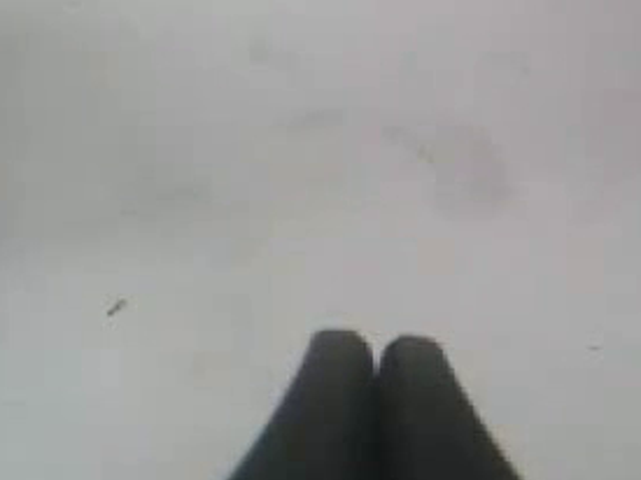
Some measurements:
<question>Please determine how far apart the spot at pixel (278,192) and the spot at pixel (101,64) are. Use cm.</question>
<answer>11.4</answer>
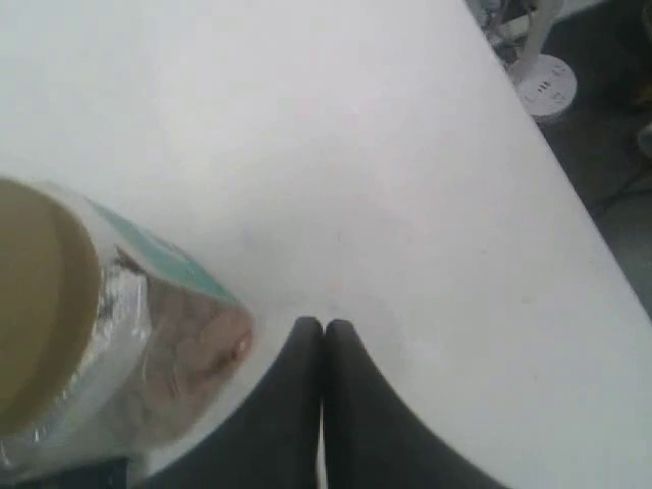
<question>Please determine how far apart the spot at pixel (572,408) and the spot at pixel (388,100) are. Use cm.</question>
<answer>21.5</answer>
